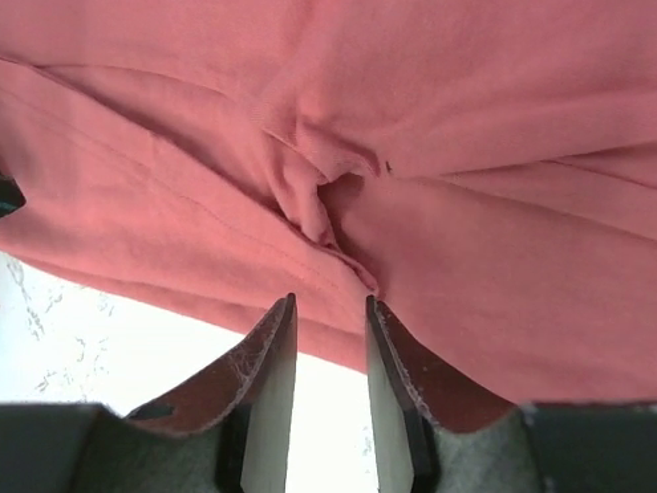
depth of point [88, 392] Close to 28 centimetres.
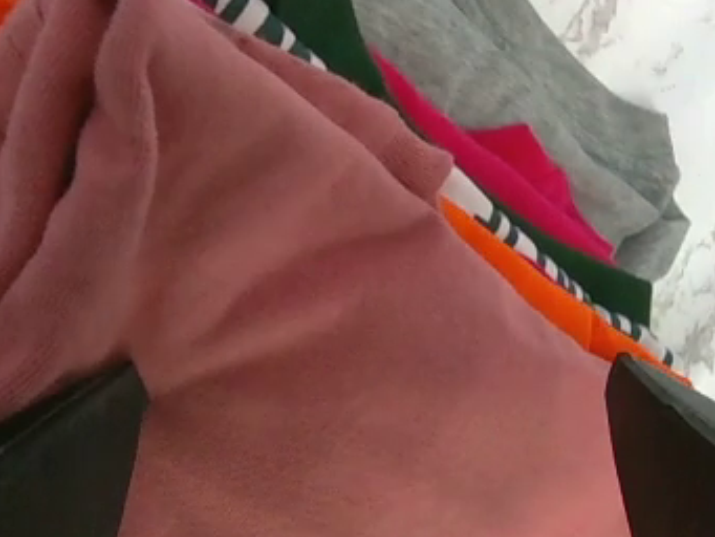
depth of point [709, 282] Close to 39 centimetres.
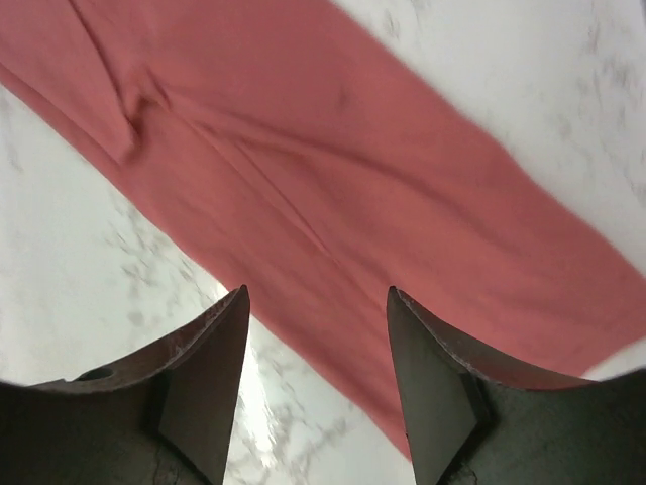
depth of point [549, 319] Close to 29 centimetres.
